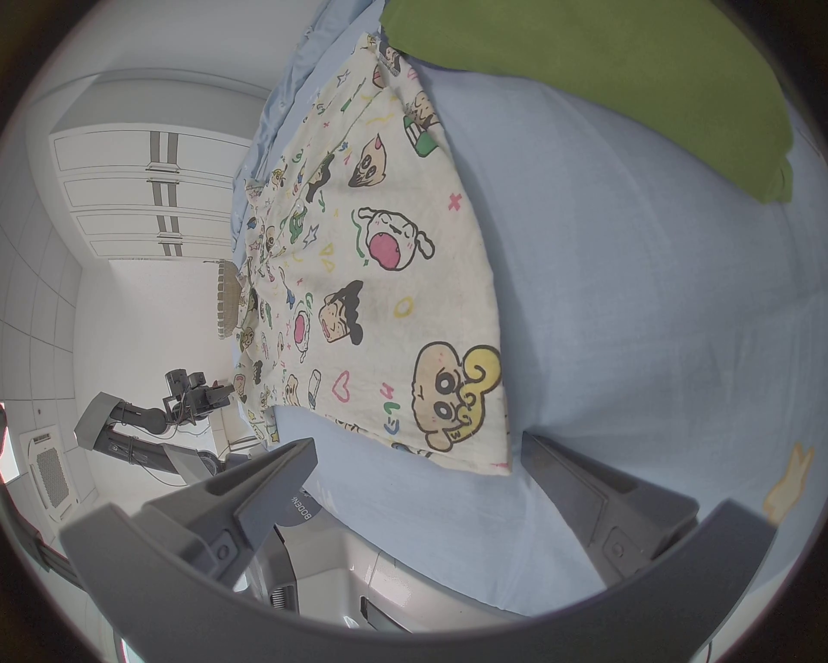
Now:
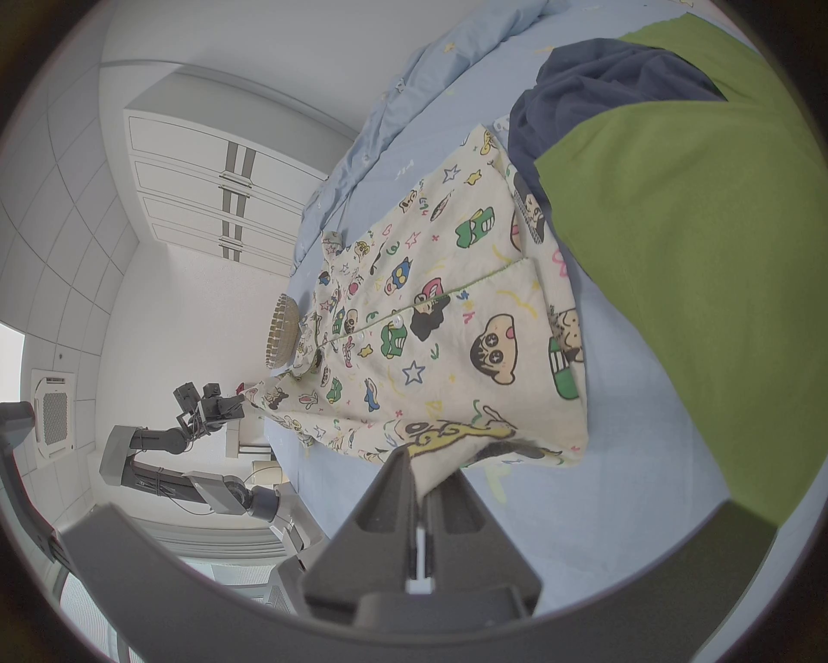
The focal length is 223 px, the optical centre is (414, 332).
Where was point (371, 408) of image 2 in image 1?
[291, 305]
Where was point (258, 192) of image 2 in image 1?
[186, 176]
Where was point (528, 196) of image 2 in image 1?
[387, 49]
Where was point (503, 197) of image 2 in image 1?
[371, 63]
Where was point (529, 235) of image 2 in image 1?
[390, 74]
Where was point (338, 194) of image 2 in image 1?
[261, 149]
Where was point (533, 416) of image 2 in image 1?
[401, 189]
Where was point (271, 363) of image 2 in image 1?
[221, 330]
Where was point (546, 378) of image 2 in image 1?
[408, 153]
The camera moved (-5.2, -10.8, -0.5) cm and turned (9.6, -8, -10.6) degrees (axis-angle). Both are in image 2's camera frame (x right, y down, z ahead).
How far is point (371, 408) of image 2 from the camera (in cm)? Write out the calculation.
Same point in image 1: (291, 305)
Lens distortion: too large to triangulate
Depth: about 27.0 cm
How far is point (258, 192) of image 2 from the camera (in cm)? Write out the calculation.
Same point in image 1: (186, 176)
Lens distortion: too large to triangulate
Depth: about 118.1 cm
